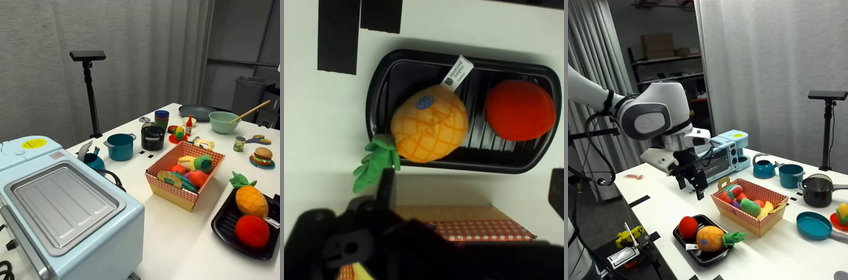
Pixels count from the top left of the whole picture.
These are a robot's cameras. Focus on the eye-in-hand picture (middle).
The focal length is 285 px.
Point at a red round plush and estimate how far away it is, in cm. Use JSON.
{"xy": [519, 110], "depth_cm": 33.3}
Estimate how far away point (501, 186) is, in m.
0.457
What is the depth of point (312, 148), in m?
0.417
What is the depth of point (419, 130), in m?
0.331
